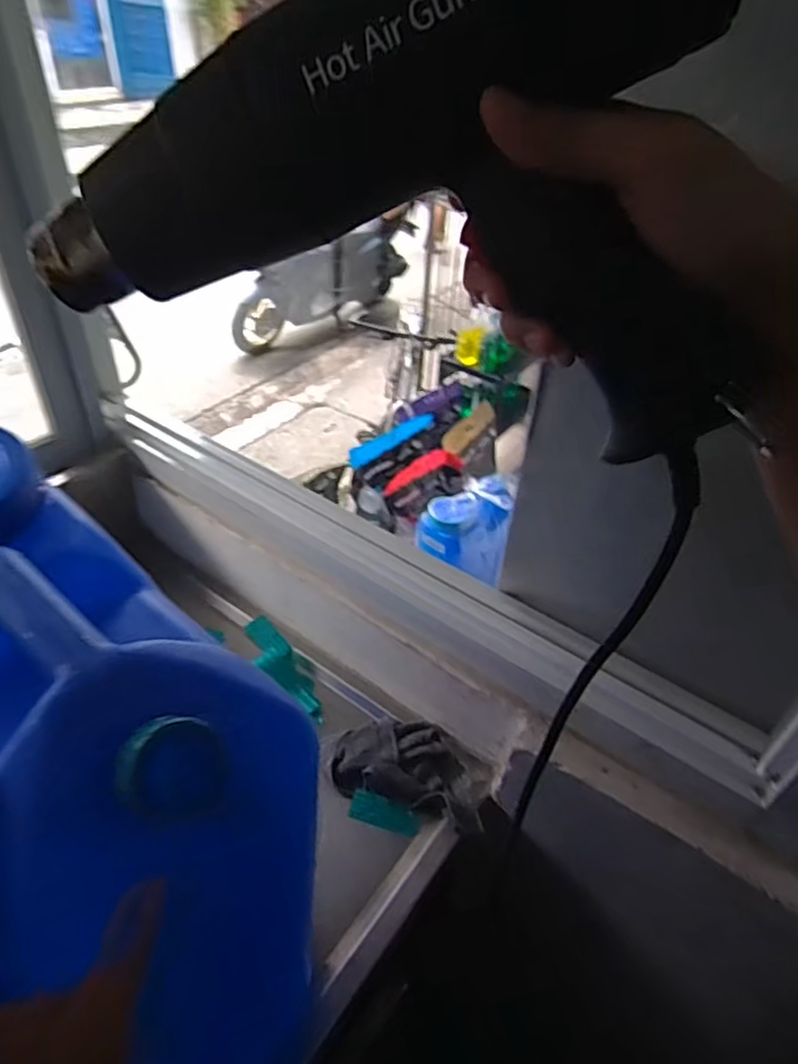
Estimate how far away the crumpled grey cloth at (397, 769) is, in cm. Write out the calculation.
Opposite edges: (335, 744), (482, 789)
True size ≈ 16.4 cm
Apparent size = √((482 - 335)² + (789 - 744)²) = 154 px
Focal length ≈ 640 px
Depth = focal length × true size / apparent size = 640 × 16.4 / 154 = 68.2 cm
